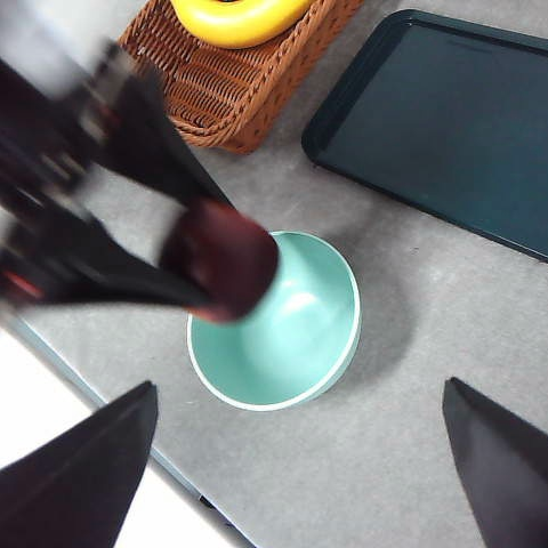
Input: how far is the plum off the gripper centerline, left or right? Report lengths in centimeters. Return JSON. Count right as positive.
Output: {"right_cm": -3.6}
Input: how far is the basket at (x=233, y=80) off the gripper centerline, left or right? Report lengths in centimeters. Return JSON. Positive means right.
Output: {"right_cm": -6.5}
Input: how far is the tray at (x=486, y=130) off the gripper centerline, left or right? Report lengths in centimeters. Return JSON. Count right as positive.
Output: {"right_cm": 13.9}
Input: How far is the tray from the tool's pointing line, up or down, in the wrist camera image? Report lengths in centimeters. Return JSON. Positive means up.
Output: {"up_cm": 3.1}
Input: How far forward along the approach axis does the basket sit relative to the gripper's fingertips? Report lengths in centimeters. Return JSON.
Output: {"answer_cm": 42.9}
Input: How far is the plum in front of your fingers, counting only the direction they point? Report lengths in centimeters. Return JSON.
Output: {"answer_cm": 12.1}
